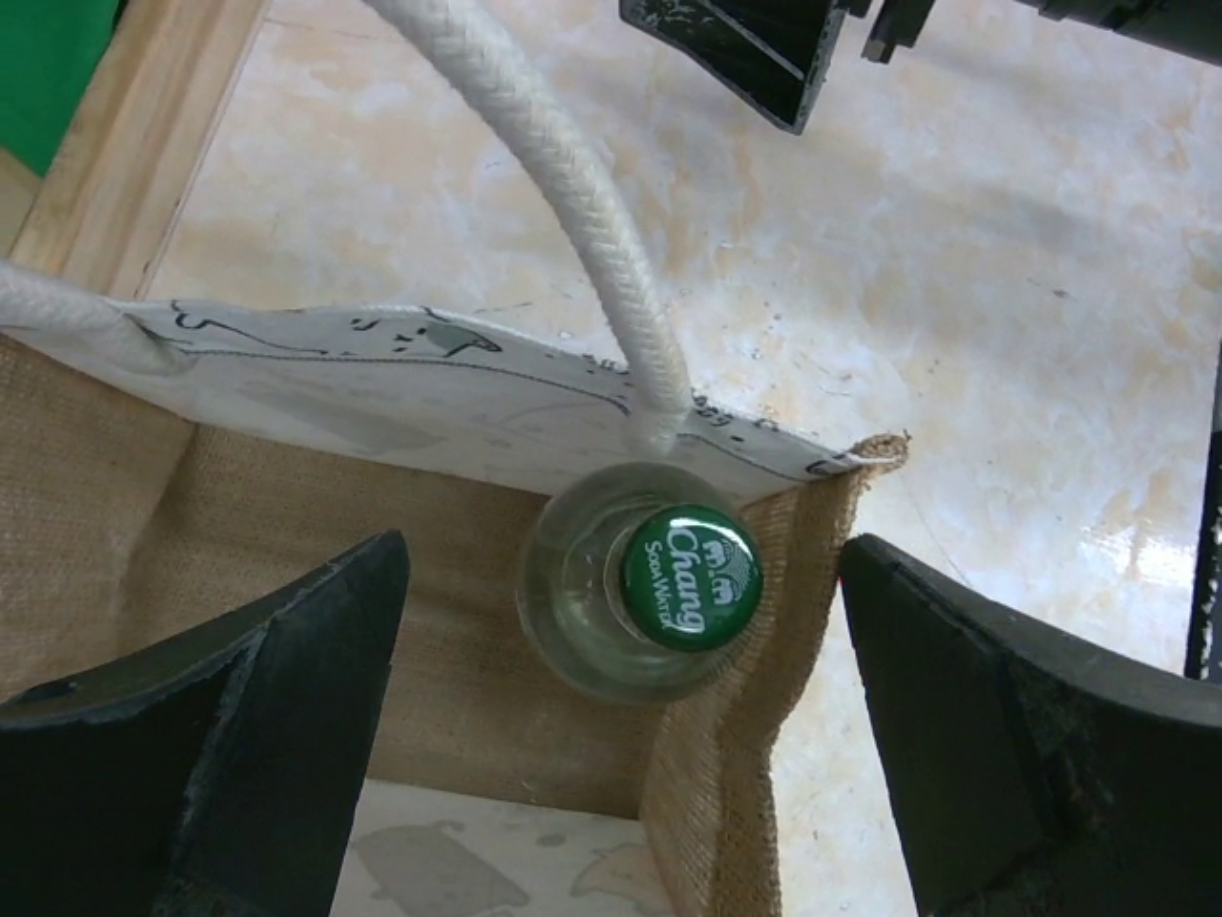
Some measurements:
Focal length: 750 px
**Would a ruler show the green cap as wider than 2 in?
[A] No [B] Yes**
[A] No

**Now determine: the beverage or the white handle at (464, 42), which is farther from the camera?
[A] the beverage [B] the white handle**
[A] the beverage

